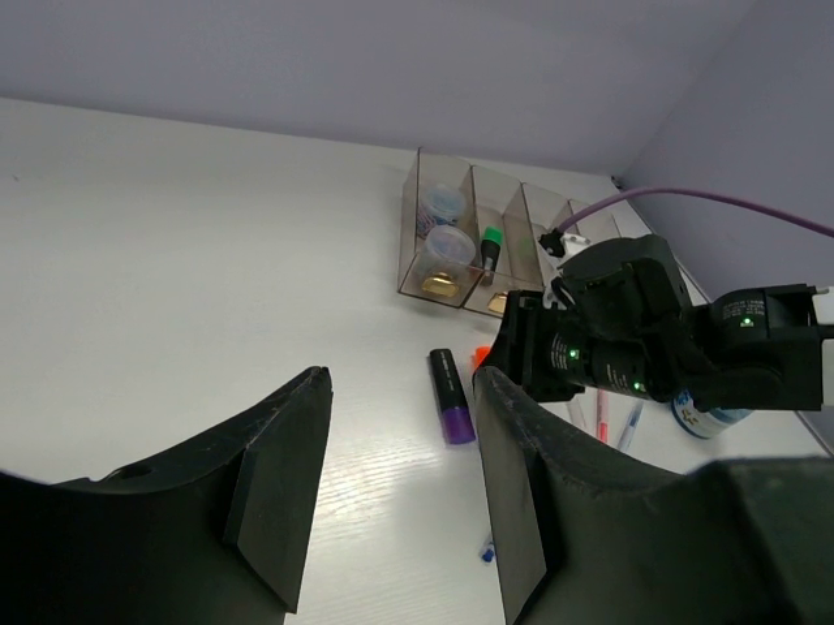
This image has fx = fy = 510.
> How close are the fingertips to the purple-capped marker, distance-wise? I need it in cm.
35
